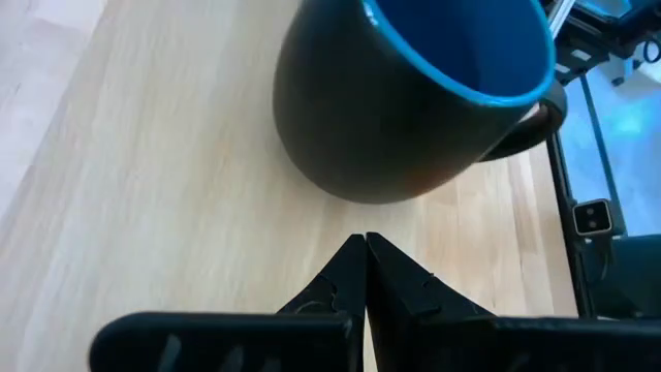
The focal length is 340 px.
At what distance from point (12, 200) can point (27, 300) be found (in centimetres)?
7.6

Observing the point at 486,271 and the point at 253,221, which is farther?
the point at 486,271

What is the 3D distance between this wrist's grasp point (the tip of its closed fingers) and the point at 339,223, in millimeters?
238

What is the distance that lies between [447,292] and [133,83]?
0.350 metres

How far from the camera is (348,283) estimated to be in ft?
0.227

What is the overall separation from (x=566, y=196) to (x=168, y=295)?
1.760 ft

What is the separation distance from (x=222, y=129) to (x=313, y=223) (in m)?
0.130

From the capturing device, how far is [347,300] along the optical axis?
6.2 centimetres

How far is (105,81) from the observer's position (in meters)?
0.307

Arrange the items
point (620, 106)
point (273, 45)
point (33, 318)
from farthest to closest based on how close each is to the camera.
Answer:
point (620, 106)
point (273, 45)
point (33, 318)

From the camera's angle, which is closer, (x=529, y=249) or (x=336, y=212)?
(x=336, y=212)

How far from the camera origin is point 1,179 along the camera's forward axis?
25.3 cm

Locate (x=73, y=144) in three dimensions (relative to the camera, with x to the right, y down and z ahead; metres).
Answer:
(-0.220, -0.038, 0.279)

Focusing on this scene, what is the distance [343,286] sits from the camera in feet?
0.223

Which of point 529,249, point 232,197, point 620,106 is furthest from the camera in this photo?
point 620,106

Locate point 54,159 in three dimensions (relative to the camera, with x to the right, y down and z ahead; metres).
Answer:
(-0.228, -0.024, 0.270)

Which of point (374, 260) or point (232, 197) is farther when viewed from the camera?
point (232, 197)

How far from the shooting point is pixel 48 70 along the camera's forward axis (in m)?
0.292

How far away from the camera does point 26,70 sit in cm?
28.5

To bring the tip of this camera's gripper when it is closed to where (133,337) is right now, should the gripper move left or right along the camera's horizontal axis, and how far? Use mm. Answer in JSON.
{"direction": "left", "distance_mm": 31}

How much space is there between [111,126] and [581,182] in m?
2.379

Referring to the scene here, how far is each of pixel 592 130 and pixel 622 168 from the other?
315mm

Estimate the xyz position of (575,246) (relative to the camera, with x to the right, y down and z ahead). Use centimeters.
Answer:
(34.1, 8.0, 46.6)

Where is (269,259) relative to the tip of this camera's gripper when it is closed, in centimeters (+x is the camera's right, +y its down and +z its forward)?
(-7.0, 4.6, 19.8)

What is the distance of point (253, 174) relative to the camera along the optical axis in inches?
12.98

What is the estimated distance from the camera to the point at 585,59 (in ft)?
2.354

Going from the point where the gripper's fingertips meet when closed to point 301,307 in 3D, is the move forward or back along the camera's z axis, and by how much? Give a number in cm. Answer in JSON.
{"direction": "back", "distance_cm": 5.0}
